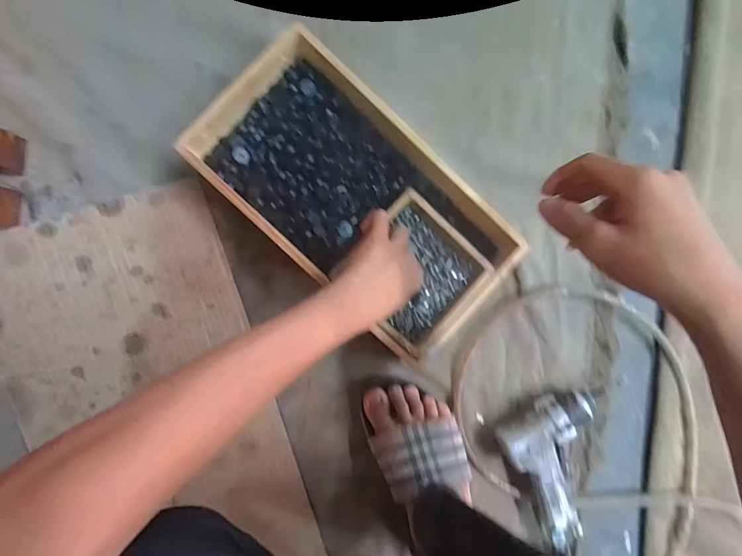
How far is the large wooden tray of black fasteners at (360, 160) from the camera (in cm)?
46.8
